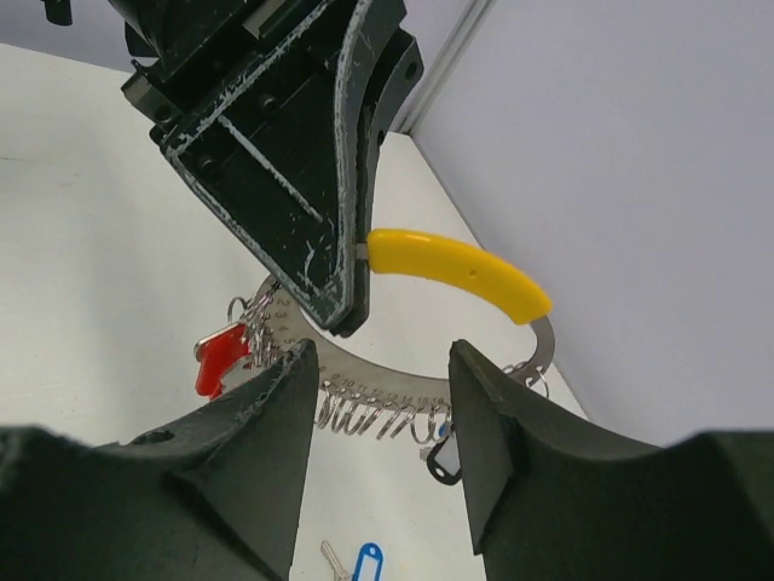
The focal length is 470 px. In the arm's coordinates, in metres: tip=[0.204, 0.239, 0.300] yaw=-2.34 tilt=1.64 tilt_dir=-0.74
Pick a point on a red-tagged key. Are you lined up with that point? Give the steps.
Red-tagged key: at (219, 350)
Going straight down, the gripper lands at: (196, 565)
Offset right in the picture ~ -0.044 m, ignoring height (the point only appears right of the landing spot because of the viewpoint)
Offset up in the picture ~ 0.024 m
Picture right, in the arm's axes = (cos(yaw), sin(yaw)) = (cos(-2.34), sin(-2.34)) = (-0.696, -0.718)
Picture up, in the arm's axes = (-sin(yaw), cos(yaw)) = (0.718, -0.696)
Move = offset right * picture right + offset up * picture up = -0.044 * (-0.696, -0.718) + 0.024 * (0.718, -0.696) = (0.048, 0.015) m
Target = tip + move = (0.204, 0.239) + (0.048, 0.015) = (0.252, 0.254) m
Distance to move = sqrt(0.048**2 + 0.015**2) = 0.050 m
Lined up (within 0.02 m)? 0.050 >= 0.02, so no
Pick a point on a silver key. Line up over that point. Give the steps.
Silver key: at (331, 556)
Going straight down, the gripper lands at: (196, 565)
Offset right in the picture ~ 0.103 m
Offset up in the picture ~ 0.019 m
Picture right, in the arm's axes = (cos(yaw), sin(yaw)) = (cos(-2.34), sin(-2.34)) = (-0.696, -0.718)
Picture up, in the arm's axes = (-sin(yaw), cos(yaw)) = (0.718, -0.696)
Move = offset right * picture right + offset up * picture up = 0.103 * (-0.696, -0.718) + 0.019 * (0.718, -0.696) = (-0.058, -0.087) m
Target = tip + move = (0.204, 0.239) + (-0.058, -0.087) = (0.146, 0.152) m
Distance to move = sqrt((-0.058)**2 + (-0.087)**2) = 0.105 m
Lined up before moving (within 0.02 m)? 0.105 >= 0.02, so no
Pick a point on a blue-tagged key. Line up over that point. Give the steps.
Blue-tagged key: at (371, 557)
Going straight down, the gripper lands at: (196, 565)
Offset right in the picture ~ 0.138 m
Offset up in the picture ~ 0.022 m
Picture right, in the arm's axes = (cos(yaw), sin(yaw)) = (cos(-2.34), sin(-2.34)) = (-0.696, -0.718)
Picture up, in the arm's axes = (-sin(yaw), cos(yaw)) = (0.718, -0.696)
Move = offset right * picture right + offset up * picture up = 0.138 * (-0.696, -0.718) + 0.022 * (0.718, -0.696) = (-0.080, -0.114) m
Target = tip + move = (0.204, 0.239) + (-0.080, -0.114) = (0.124, 0.125) m
Distance to move = sqrt((-0.080)**2 + (-0.114)**2) = 0.139 m
Lined up before moving (within 0.02 m)? 0.139 >= 0.02, so no
